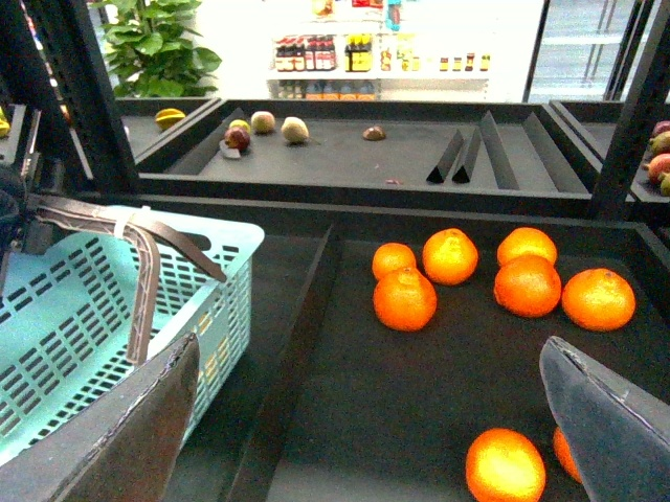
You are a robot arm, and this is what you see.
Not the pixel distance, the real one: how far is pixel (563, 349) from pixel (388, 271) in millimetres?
633
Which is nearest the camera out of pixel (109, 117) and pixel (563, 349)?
pixel (563, 349)
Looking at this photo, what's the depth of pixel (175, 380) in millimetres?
85
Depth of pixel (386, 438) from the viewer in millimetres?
519
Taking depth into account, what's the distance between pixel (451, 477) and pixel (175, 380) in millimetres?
471
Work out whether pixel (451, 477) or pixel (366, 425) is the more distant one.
pixel (366, 425)
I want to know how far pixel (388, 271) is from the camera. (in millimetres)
724
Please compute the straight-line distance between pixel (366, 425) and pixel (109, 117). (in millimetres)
799
